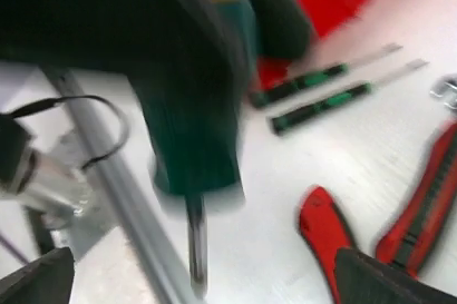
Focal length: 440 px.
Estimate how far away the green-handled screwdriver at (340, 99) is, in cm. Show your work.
Actual size: about 14.4 cm
Edge pixels: (271, 128), (424, 66)
Size in pixels = sqrt((424 - 271)^2 + (128 - 66)^2) = 165 px
Depth = focal length * actual size / size in pixels = 440 * 14.4 / 165 = 38.4 cm
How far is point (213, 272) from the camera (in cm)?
41.7
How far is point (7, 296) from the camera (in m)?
0.100
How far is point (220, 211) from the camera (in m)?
0.440
